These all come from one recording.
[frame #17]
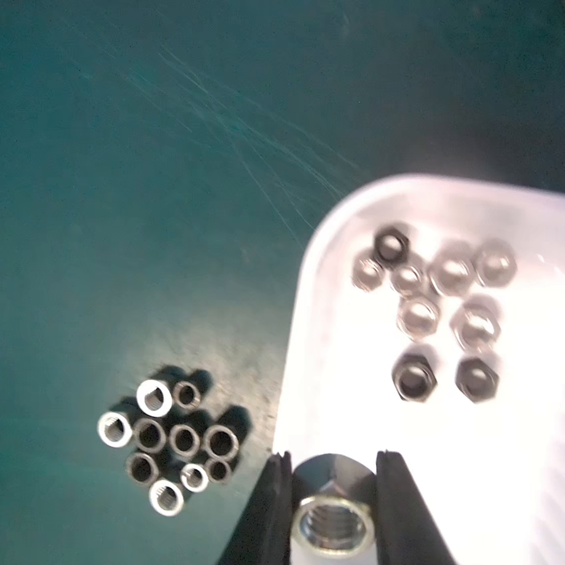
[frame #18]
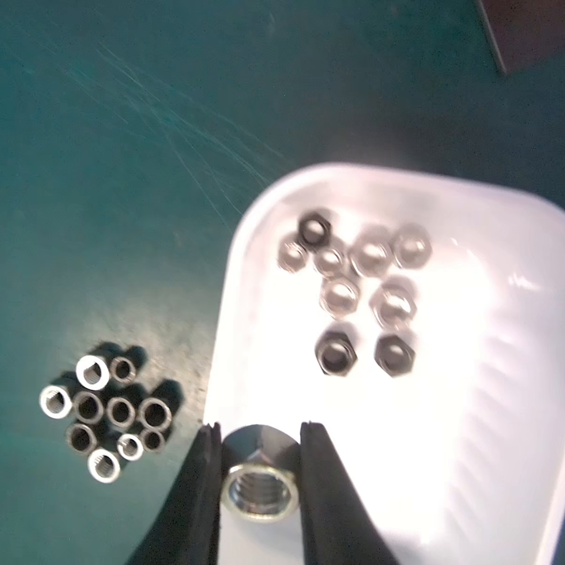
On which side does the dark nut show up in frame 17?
right
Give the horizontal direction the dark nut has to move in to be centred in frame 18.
left
